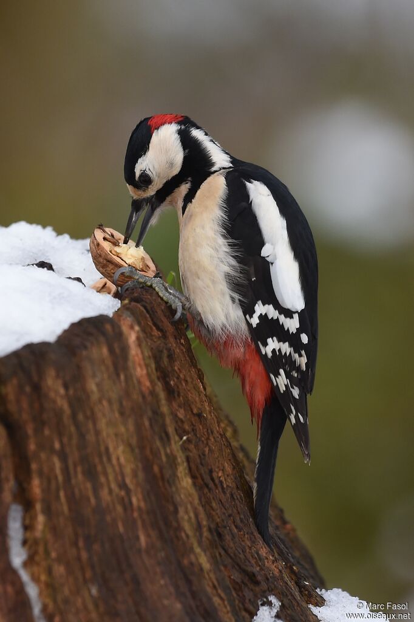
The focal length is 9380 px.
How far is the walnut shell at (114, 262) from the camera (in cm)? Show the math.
Edges: (93, 230), (155, 276)
Real size ≈ 3.4 cm
Size in pixels = √((155 - 93)² + (276 - 230)²) = 77 px
Depth = focal length × real size / size in pixels = 9380 × 3.4 / 77 = 414.2 cm
